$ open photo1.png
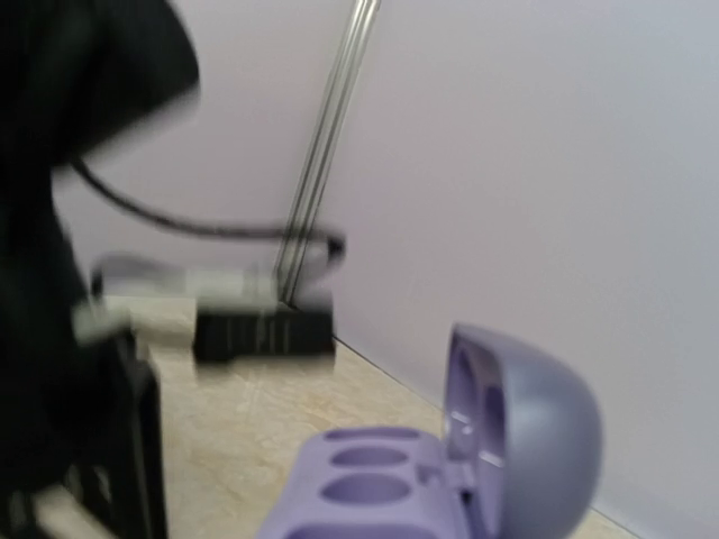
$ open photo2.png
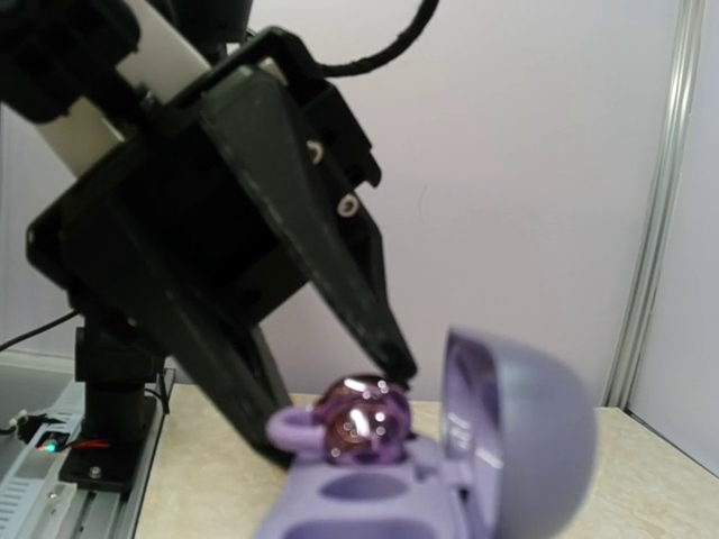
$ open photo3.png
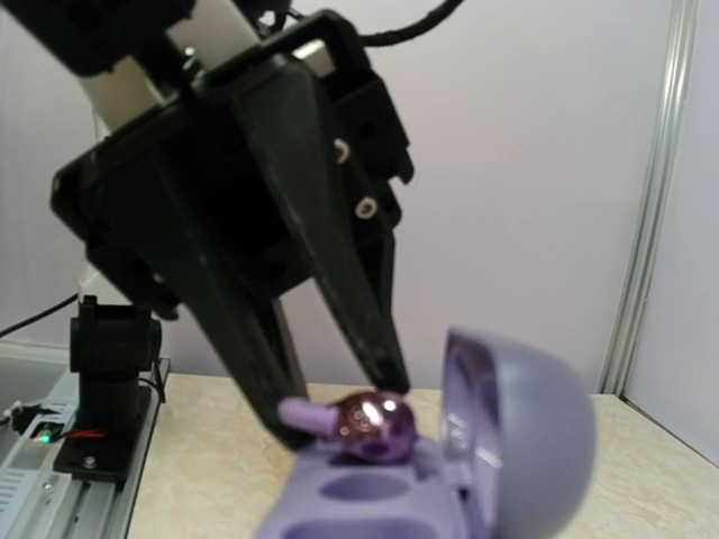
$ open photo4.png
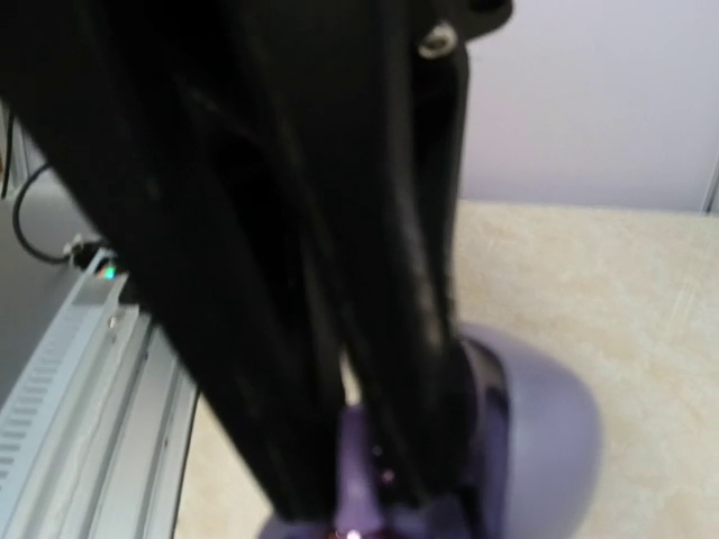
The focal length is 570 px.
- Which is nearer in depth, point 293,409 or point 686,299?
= point 293,409
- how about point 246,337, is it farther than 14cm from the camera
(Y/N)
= N
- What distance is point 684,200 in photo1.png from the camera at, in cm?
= 55.7
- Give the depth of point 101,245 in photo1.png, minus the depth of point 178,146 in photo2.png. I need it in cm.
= 61.2
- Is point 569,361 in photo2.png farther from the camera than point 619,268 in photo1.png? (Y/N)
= Y
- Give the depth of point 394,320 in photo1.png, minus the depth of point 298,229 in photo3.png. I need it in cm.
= 70.7
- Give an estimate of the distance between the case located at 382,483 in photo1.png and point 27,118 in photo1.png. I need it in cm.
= 14.1
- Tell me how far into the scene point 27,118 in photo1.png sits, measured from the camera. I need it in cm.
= 15.0
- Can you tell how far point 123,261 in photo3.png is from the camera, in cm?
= 16.2
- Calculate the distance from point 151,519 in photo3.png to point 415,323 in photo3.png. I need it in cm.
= 50.5
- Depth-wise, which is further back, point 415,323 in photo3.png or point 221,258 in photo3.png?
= point 415,323 in photo3.png
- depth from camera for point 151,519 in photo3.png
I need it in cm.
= 44.3
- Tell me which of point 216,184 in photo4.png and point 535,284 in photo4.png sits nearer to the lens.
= point 216,184 in photo4.png
